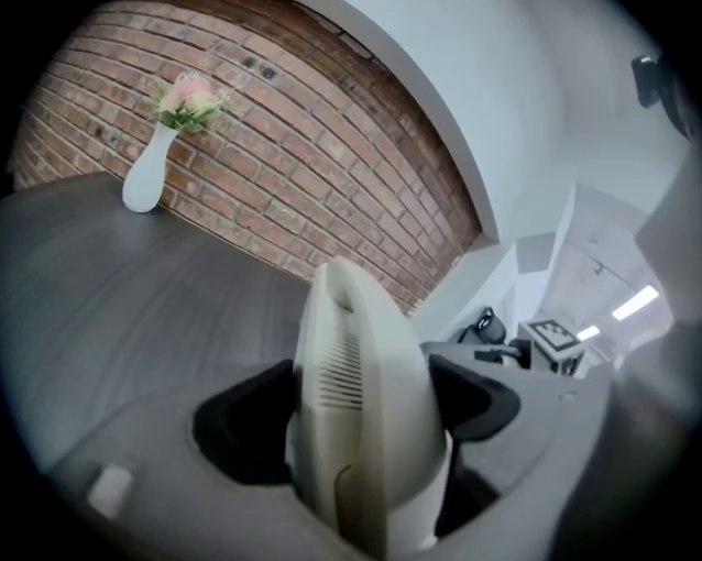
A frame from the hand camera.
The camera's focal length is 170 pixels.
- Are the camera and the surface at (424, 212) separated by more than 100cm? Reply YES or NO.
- NO
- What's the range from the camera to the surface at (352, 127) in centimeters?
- About 36.6cm.
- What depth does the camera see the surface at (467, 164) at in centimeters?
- 42.6cm from the camera.
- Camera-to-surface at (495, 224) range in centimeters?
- Close to 57.4cm.
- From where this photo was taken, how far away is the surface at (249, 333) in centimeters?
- Somewhere near 25.4cm.
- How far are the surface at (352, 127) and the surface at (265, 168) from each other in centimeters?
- About 26.7cm apart.
